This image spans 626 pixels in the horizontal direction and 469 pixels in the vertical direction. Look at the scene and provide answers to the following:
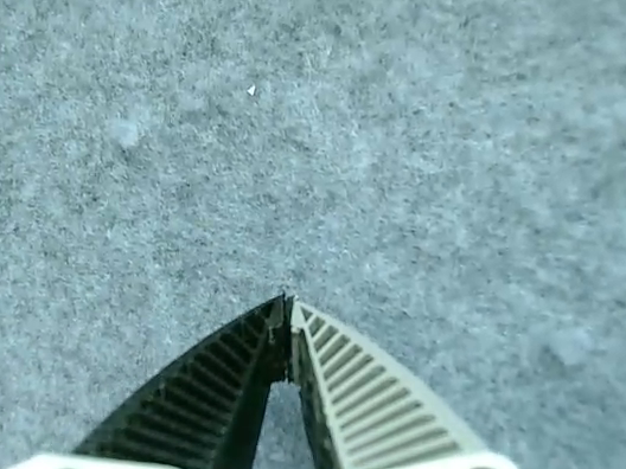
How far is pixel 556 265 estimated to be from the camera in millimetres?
109

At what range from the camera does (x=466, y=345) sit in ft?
0.377

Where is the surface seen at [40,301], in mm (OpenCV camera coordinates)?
(-81, 20, 158)

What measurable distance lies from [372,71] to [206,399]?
0.078 metres

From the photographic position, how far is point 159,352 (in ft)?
0.467

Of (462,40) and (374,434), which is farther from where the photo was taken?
(462,40)

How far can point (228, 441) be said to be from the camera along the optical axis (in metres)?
0.087

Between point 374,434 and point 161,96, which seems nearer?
point 374,434

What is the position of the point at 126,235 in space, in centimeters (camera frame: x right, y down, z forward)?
(-5.1, 0.0, 14.6)

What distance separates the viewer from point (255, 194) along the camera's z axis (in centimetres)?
13.2

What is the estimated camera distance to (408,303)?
0.389ft

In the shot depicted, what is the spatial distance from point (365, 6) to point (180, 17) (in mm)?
50

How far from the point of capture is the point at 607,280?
0.346 ft

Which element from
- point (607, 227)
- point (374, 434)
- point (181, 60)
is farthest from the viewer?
point (181, 60)

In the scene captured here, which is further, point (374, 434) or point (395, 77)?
point (395, 77)

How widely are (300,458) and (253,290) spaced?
0.041 meters

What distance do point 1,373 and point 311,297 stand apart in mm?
106

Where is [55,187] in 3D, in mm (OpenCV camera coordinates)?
(-75, -14, 156)

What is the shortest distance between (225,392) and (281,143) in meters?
0.061

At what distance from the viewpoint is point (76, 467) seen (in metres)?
0.073

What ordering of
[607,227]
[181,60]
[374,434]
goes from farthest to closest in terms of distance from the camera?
1. [181,60]
2. [607,227]
3. [374,434]

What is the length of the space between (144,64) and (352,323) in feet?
0.289

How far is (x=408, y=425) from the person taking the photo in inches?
3.35
